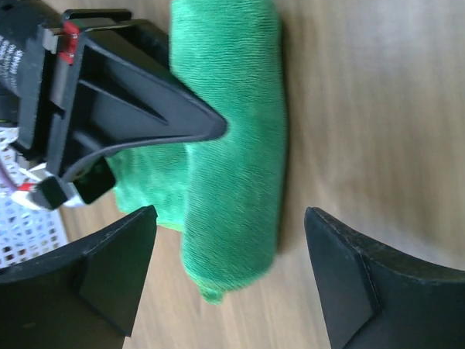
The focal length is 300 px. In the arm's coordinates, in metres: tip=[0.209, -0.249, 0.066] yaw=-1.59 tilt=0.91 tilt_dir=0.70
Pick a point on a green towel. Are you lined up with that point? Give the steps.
Green towel: pixel (225, 31)
Spot straight below the gripper: (257, 200)
Error right in the image ~ -0.013 m
Error up in the image ~ 0.085 m
Image right, in the arm's axes = (cos(yaw), sin(yaw)) = (cos(-1.59), sin(-1.59)) = (-0.019, -1.000)
Image up, in the arm's axes = (-sin(yaw), cos(yaw)) = (1.000, -0.019)
Move = error right * image right + error up * image up = -0.013 * (-0.019, -1.000) + 0.085 * (1.000, -0.019) = (0.085, 0.011) m
Target = tip + move = (0.209, -0.249) + (0.085, 0.011) = (0.294, -0.238) m
Length of the move = sqrt(0.085**2 + 0.011**2) = 0.086 m
Lined up (within 0.02 m)? 0.086 >= 0.02, so no
